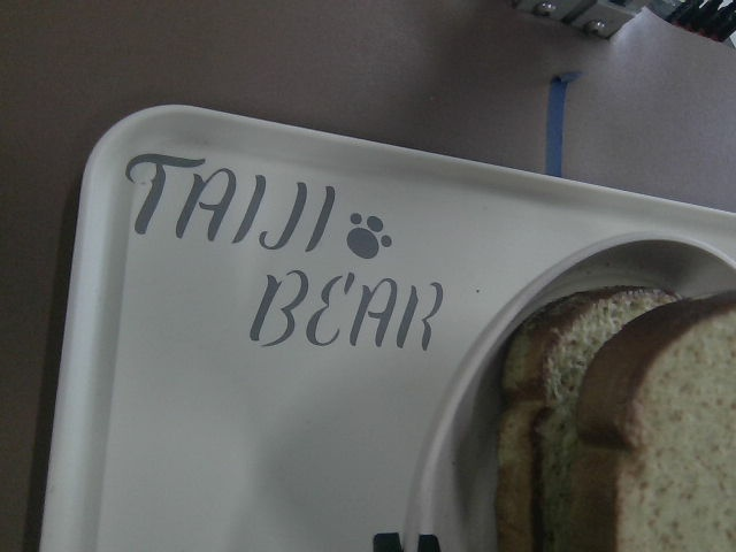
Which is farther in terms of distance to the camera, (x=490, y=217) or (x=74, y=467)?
(x=490, y=217)

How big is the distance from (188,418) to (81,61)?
0.138 metres

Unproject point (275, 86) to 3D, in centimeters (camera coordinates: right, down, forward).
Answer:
(-3.9, -8.1, 22.5)

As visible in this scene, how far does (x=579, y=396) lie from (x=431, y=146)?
0.449 ft

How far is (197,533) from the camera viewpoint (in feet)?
0.627

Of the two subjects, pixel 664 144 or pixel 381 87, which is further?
pixel 664 144

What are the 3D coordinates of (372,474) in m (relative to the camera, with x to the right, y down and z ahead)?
(0.001, 0.079, 0.218)

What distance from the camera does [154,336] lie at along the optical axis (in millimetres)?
194

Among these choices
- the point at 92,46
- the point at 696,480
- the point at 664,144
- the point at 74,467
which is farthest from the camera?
the point at 664,144

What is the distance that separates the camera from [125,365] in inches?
7.47

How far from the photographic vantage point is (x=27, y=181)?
187 mm

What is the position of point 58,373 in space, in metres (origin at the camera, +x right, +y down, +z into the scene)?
(-0.106, 0.032, 0.183)

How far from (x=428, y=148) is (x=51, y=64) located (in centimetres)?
15.4

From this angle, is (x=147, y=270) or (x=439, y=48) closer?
(x=147, y=270)

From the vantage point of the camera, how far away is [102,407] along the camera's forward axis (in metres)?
0.185

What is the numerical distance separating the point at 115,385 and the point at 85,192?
68mm

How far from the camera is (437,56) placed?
0.256m

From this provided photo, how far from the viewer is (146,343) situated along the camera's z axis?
0.193m

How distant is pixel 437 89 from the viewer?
0.254m

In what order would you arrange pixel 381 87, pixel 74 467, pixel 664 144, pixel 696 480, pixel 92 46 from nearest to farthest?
1. pixel 696 480
2. pixel 74 467
3. pixel 92 46
4. pixel 381 87
5. pixel 664 144

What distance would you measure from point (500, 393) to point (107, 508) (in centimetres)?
13.8

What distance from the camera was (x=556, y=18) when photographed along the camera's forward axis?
0.932 feet

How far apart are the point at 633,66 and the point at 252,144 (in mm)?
227
